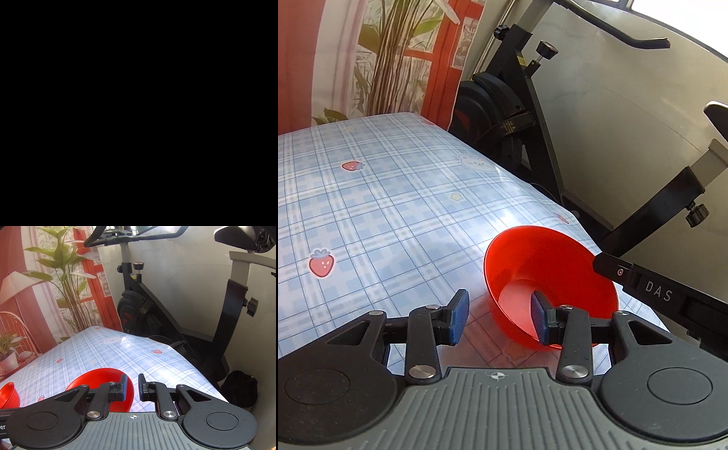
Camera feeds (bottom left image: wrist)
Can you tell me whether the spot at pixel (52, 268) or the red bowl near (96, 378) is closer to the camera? the red bowl near (96, 378)
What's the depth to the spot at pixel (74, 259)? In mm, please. 499 millimetres
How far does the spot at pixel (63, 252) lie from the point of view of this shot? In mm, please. 449 millimetres
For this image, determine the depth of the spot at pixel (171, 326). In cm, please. 56.3 centimetres
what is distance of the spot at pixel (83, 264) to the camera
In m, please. 0.538 metres
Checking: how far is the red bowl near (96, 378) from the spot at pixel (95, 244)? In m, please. 0.611 metres
